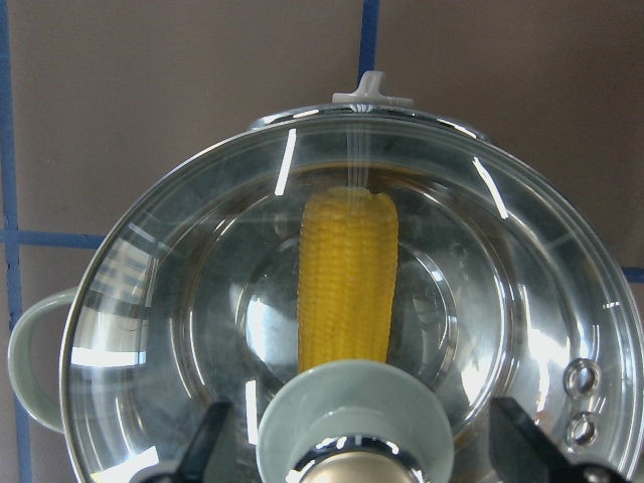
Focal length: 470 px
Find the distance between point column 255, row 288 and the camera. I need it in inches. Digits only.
11.1
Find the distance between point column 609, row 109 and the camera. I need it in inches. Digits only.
11.7
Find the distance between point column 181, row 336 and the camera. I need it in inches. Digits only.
9.6
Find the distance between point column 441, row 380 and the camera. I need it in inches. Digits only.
11.5
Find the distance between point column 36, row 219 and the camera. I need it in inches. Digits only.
12.7
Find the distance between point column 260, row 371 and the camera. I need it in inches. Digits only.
11.3
